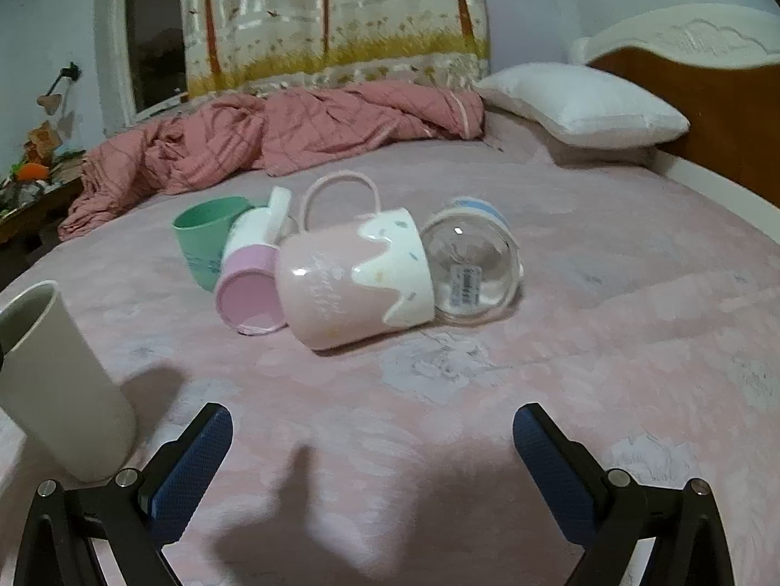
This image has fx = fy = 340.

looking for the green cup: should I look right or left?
left

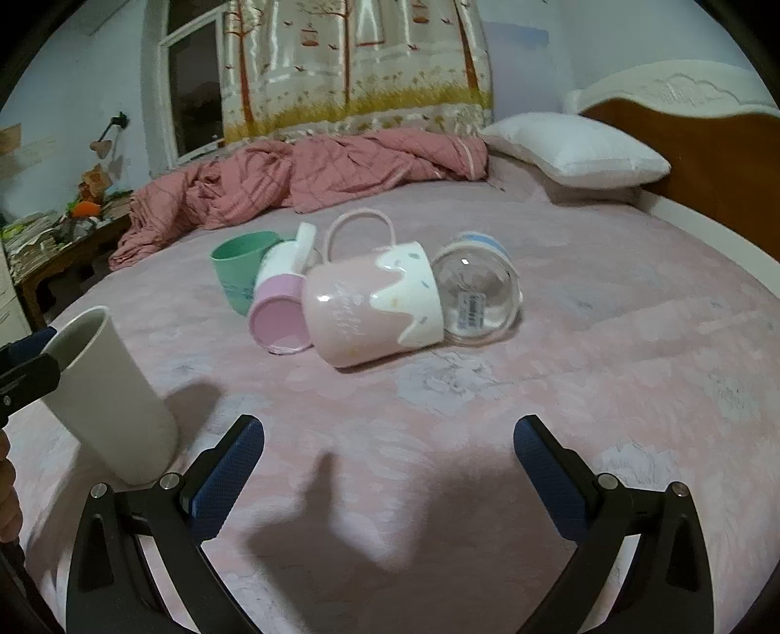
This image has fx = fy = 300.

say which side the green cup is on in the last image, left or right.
left

